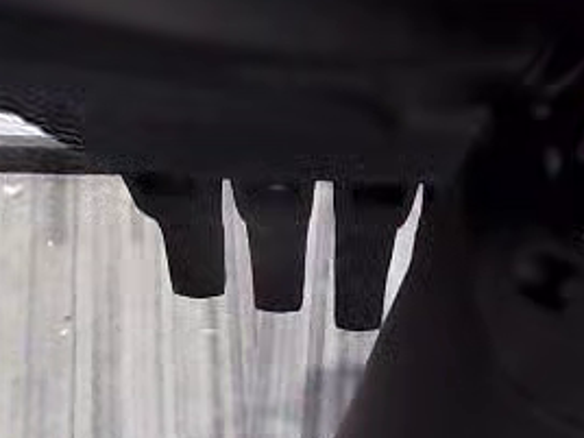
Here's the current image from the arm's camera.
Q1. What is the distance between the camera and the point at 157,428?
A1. 65.0cm

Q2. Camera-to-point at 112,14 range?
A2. 5.0cm

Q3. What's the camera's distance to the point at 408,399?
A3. 6.1cm

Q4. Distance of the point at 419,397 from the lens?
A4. 6.0cm

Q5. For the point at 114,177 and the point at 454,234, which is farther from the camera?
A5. the point at 114,177

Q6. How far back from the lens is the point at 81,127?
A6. 6.6cm

